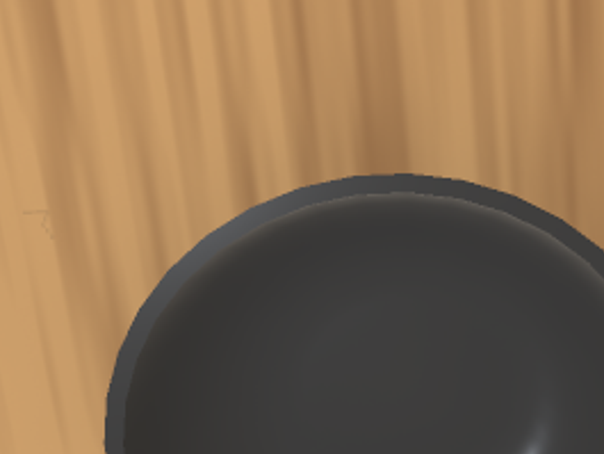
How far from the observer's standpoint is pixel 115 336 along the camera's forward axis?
0.184 m

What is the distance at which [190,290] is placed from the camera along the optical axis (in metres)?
0.158

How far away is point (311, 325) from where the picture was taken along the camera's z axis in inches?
6.86

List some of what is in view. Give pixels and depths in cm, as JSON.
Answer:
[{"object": "bowl", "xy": [395, 430], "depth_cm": 17.9}]

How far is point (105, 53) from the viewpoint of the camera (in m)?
0.166

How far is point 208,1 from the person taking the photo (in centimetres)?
16.1

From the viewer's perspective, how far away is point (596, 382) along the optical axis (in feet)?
0.543

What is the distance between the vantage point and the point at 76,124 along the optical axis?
0.171 meters
